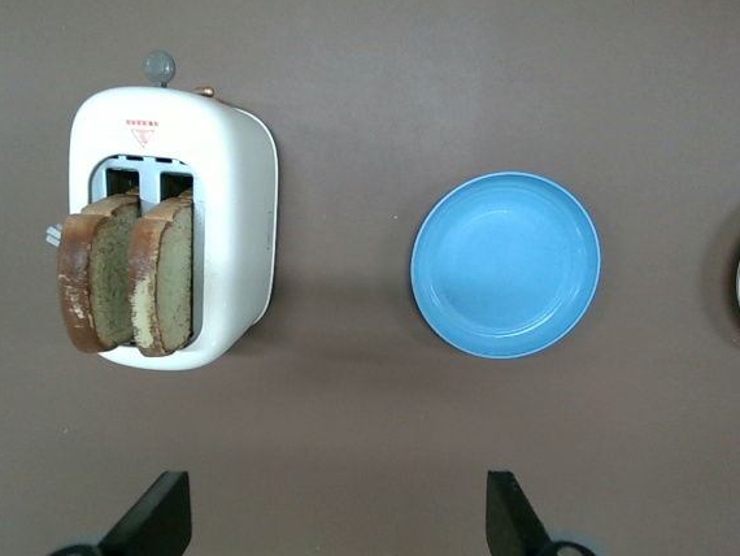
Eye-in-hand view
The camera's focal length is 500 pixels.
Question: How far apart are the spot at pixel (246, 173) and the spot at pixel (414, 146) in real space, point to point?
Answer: About 7.7 inches.

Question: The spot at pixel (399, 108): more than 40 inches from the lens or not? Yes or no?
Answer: No.

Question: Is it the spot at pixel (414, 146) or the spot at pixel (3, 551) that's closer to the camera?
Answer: The spot at pixel (414, 146).

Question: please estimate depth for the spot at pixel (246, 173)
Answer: About 16.2 inches.

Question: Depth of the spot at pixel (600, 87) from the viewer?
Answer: About 20.3 inches.

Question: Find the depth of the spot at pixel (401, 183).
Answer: About 21.1 inches.

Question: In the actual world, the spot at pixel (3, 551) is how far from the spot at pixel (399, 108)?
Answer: About 28.9 inches.

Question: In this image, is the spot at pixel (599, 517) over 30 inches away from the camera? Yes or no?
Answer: No.

